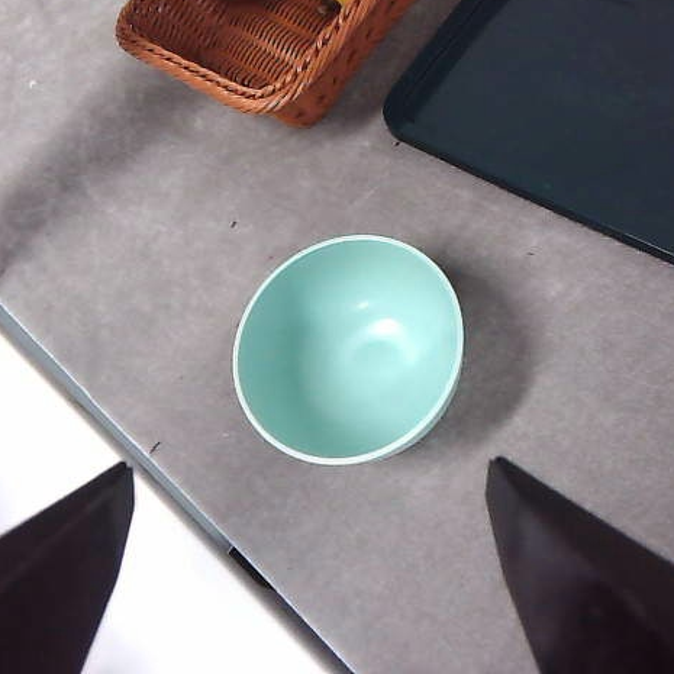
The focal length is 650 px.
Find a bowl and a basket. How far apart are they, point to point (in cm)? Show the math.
Bowl: pixel (348, 348), depth ≈ 37.7 cm
Basket: pixel (254, 42), depth ≈ 49.6 cm
Difference across the image ≈ 23.6 cm
Depth difference = 49.6 − 37.7 = 11.9 cm
Total distance = √(difference across the image² + depth difference²) = √(23.6² + 11.9²) = 26.4 cm
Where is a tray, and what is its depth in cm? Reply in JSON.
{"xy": [590, 125], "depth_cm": 37.2}
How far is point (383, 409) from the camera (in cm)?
35.2
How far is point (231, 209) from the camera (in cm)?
45.4
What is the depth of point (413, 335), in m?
0.359
